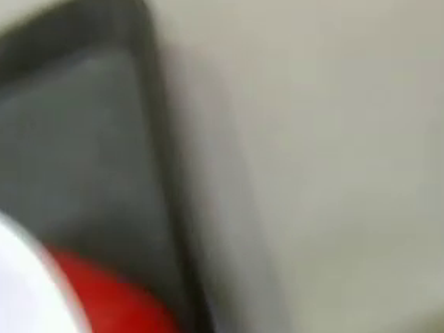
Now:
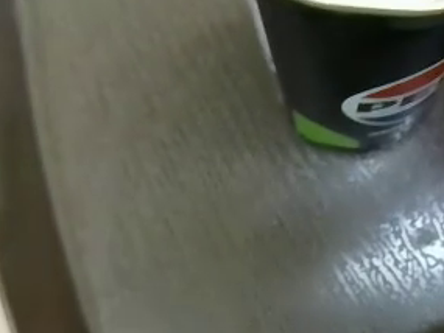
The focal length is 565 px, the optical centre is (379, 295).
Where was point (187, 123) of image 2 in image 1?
out of view
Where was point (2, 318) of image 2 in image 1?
out of view
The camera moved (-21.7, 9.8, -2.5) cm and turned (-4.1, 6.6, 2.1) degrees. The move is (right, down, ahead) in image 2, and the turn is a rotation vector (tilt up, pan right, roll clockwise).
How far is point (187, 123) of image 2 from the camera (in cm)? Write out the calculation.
Same point in image 1: out of view, so can't triangulate
Depth ≈ 18.3 cm
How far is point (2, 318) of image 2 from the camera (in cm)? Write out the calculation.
Same point in image 1: out of view, so can't triangulate
Depth ≈ 17.4 cm
